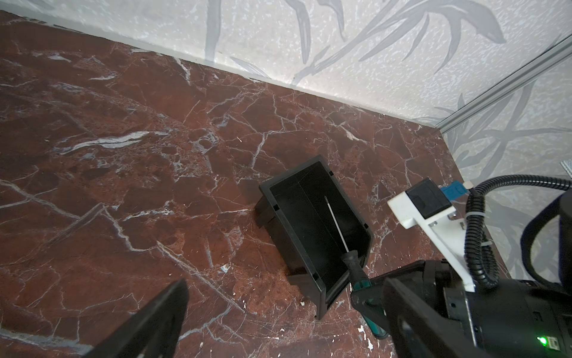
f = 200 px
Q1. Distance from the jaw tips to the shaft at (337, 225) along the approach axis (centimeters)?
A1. 20.6 centimeters.

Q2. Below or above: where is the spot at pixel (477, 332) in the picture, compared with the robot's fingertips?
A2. Below.

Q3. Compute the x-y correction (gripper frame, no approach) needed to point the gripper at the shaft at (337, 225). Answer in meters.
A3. 0.091 meters right, then 0.131 meters down.

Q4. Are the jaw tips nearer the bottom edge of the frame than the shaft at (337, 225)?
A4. Yes.

